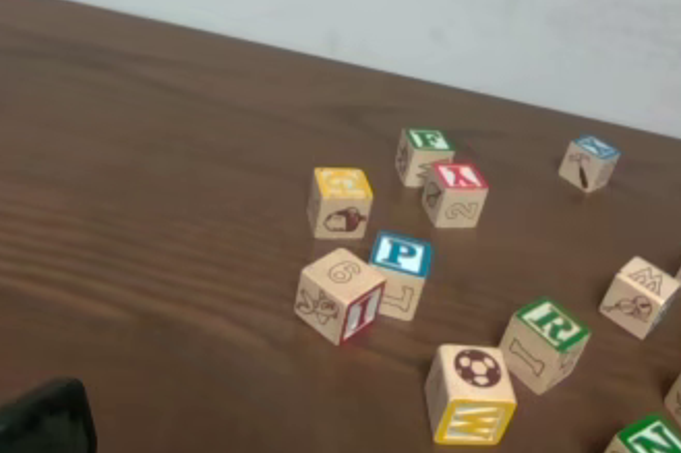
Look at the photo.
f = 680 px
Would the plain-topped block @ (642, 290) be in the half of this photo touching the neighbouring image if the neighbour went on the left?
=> no
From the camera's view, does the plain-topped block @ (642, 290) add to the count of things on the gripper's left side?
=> no
